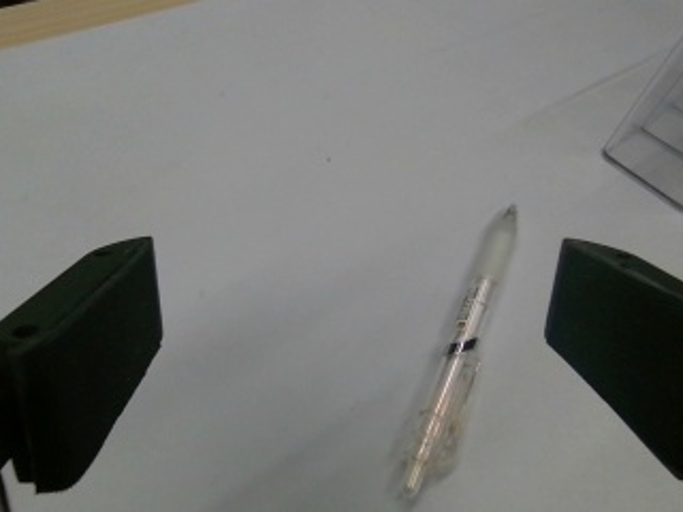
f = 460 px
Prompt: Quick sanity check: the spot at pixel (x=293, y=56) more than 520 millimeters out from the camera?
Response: No

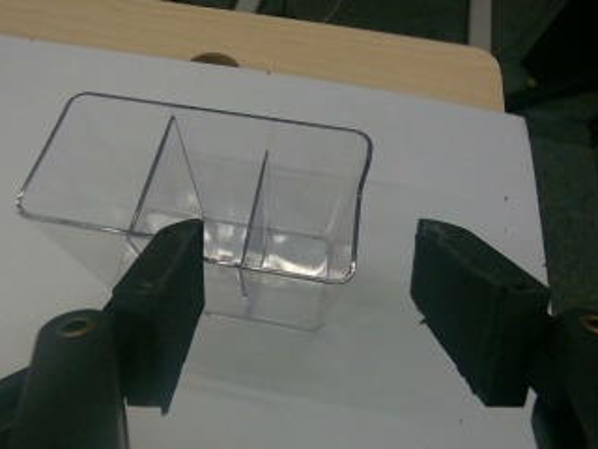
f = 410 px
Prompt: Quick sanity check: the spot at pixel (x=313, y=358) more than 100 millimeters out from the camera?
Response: Yes

